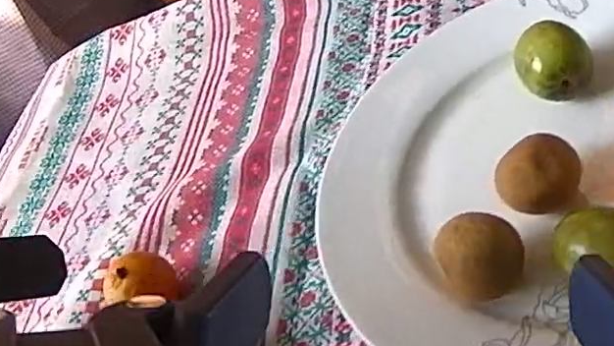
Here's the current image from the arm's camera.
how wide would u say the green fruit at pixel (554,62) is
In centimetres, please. ~3.2 cm
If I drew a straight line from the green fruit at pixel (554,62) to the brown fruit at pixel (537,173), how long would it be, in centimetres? ~5.3 cm
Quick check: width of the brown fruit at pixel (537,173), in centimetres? ~2.9 cm
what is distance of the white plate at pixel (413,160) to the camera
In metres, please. ~0.288 m
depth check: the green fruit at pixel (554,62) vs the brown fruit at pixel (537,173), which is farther the green fruit
